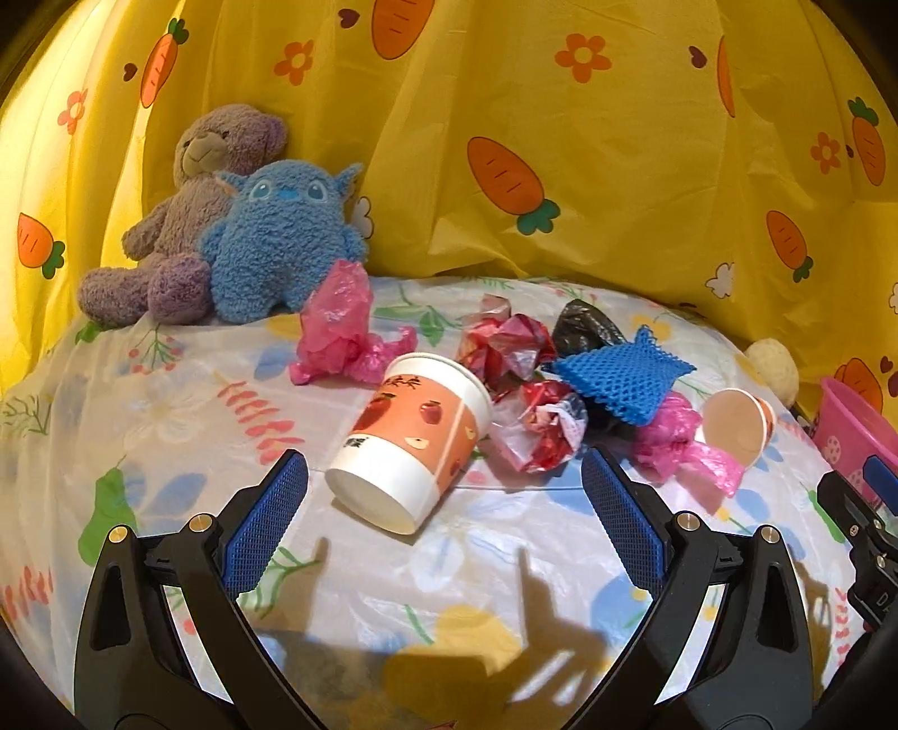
(1) What does the paper cup near (416,434) measure across? Tell me briefly.
Solution: The width of the paper cup near (416,434) is 5.7 cm.
(2) Depth to the paper cup near (416,434), please. Answer in a sentence.
Solution: From where the picture was taken, the paper cup near (416,434) is about 15.7 cm away.
(3) Tell me which of the floral sheet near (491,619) and the blue plush toy sits nearer to the lens. Answer in a sentence.
Solution: Checking the floral sheet against the blue plush toy, the one with less depth is the floral sheet.
